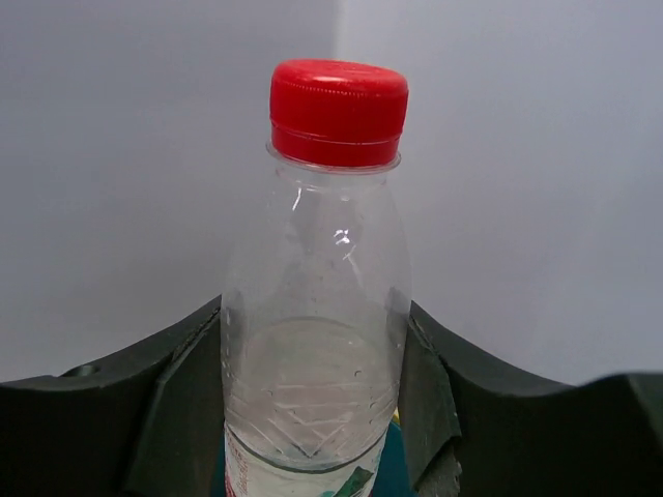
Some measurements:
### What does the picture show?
A clear plastic bottle with a red cap is held between the dark jaws of a gripper against a plain grey background.

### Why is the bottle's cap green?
It isn't; the cap is red.

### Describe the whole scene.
A transparent bottle with a red screw cap stands upright between two dark gripper fingers, partly filled with clear liquid. Part of a label shows near the bottom edge, with a bit of teal behind the bottle. The background is a plain, pale grey surface.

### Looking at this photo, is pixel 52,22 farther from the camera than pixel 317,440? Yes or no?
yes

